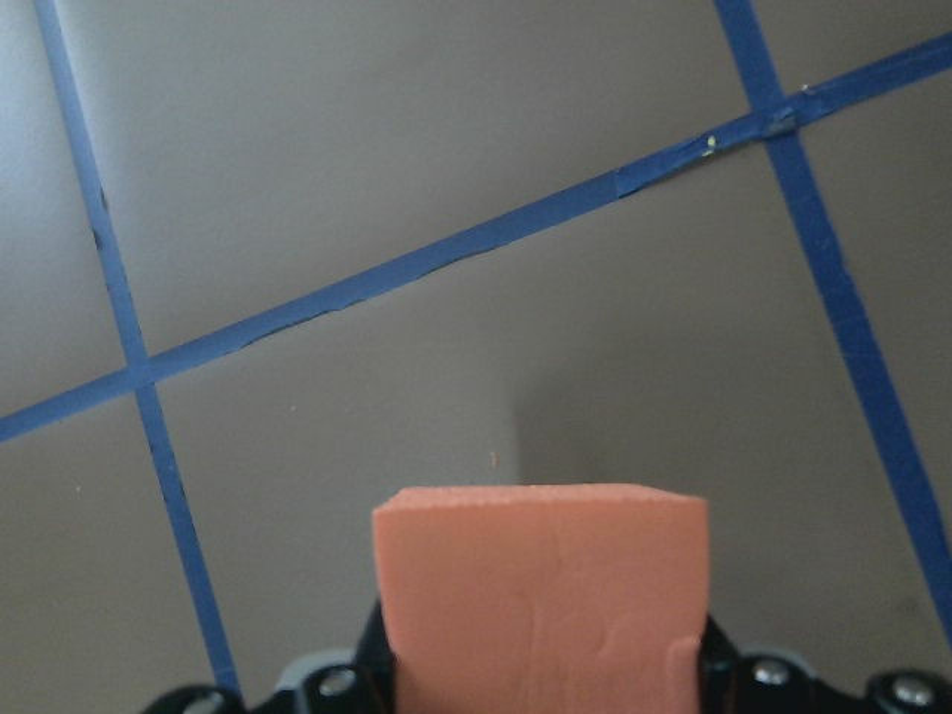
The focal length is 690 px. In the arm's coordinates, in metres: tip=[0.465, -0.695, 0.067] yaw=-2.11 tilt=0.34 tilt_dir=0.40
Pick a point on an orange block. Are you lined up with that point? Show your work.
Orange block: pixel (533, 598)
Spot straight below the gripper: (530, 608)
Error right in the picture ≈ 0.009 m
Error up in the picture ≈ 0.011 m
Picture right, in the arm's axes = (cos(yaw), sin(yaw)) = (cos(-2.11), sin(-2.11)) = (-0.513, -0.858)
Picture up, in the arm's axes = (-sin(yaw), cos(yaw)) = (0.858, -0.513)
Move = error right × picture right + error up × picture up = 0.009 × (-0.513, -0.858) + 0.011 × (0.858, -0.513) = (0.005, -0.013) m
Goal = tip + move = (0.465, -0.695) + (0.005, -0.013) = (0.470, -0.708) m
Length of the move = √(0.005² + (-0.013)²) = 0.014 m
Lined up (within 0.02 m)? 0.014 < 0.02, so yes
